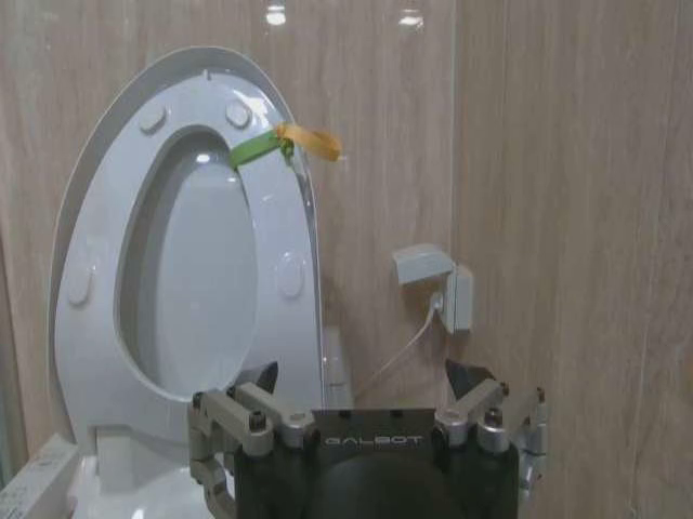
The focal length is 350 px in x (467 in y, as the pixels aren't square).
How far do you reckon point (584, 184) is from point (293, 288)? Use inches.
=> Estimated: 14.6 in.
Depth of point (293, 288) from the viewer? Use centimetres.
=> Roughly 47.7 cm.
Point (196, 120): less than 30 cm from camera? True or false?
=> False.
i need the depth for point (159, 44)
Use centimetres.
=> Around 75.6 cm.
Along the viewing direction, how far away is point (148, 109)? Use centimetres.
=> Close to 53.3 cm.
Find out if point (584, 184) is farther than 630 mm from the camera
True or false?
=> False.
